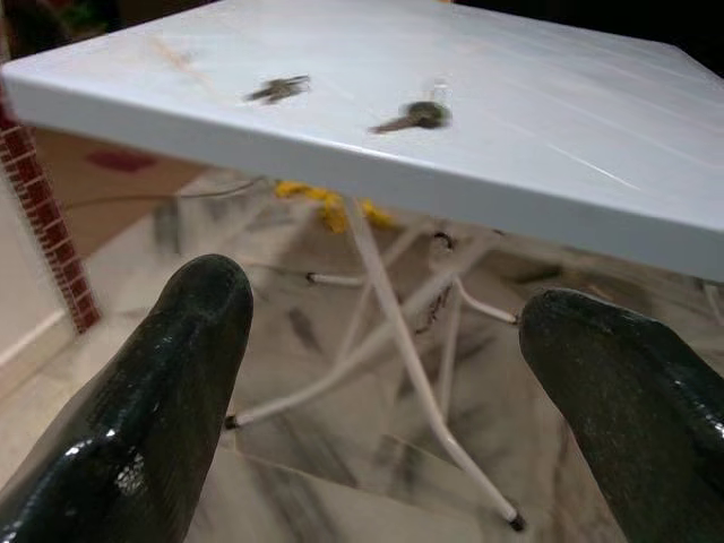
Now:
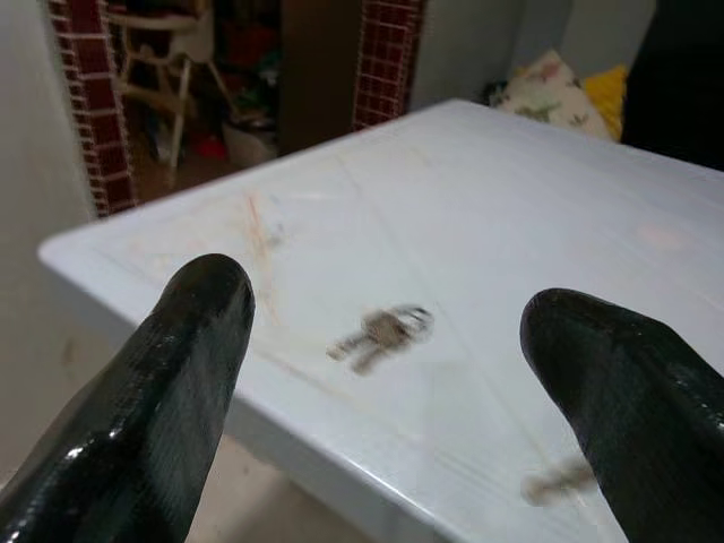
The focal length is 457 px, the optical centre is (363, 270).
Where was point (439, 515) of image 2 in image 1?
[331, 138]
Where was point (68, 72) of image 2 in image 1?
out of view
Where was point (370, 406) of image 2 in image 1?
[282, 113]
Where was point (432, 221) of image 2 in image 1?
[299, 42]
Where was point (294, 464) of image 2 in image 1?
[245, 152]
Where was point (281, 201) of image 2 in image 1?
[179, 39]
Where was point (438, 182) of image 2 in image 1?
[298, 24]
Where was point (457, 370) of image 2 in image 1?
[330, 97]
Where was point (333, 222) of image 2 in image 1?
[225, 47]
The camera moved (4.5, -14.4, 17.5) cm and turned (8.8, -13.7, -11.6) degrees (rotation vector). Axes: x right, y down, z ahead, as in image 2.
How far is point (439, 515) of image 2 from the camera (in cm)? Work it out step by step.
Match in image 1: (331, 138)
Lens distortion: small
With the camera's turn undone = (331, 138) rotated by (-8.8, 13.7, 11.6) degrees = (460, 217)
Shift in y = 217 − 515 = -298 px
Pixels from centre = 217 − 270 = -53 px
Depth = (focal length × move down − pixels from centre × move ahead) / shift = (457 × (-14.4) − (-53) × 17.5) / (-298) = (-6580.8 − (-927.5)) / (-298) = -5653.3 / (-298) = 19.0 cm
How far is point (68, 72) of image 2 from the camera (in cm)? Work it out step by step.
Match in image 1: out of view, so can't triangulate
Estimated depth ≈ 60.8 cm
